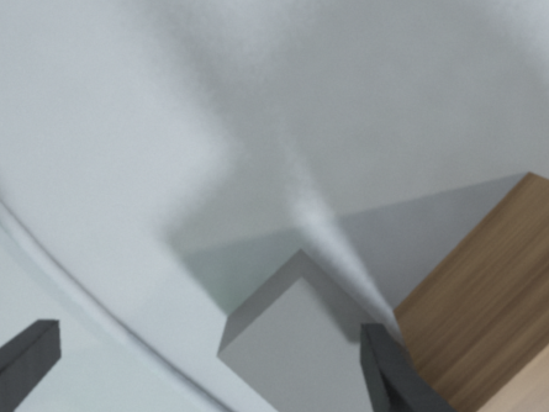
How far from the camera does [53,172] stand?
15.3 centimetres

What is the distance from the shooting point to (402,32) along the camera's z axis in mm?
139

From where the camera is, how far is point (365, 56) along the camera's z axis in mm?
141

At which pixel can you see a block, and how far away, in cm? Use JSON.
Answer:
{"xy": [313, 366], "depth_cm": 14.0}

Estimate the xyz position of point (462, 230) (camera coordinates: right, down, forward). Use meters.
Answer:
(0.056, 0.007, 0.152)

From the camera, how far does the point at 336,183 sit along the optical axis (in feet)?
0.49

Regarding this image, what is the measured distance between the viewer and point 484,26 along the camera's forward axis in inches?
5.44

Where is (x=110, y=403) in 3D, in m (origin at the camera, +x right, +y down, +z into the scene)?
(-0.052, 0.063, 0.171)

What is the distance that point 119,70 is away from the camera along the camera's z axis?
14.5 centimetres

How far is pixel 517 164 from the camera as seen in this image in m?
0.15

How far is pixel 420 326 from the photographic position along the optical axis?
0.14m

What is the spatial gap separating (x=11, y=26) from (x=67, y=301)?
81 millimetres
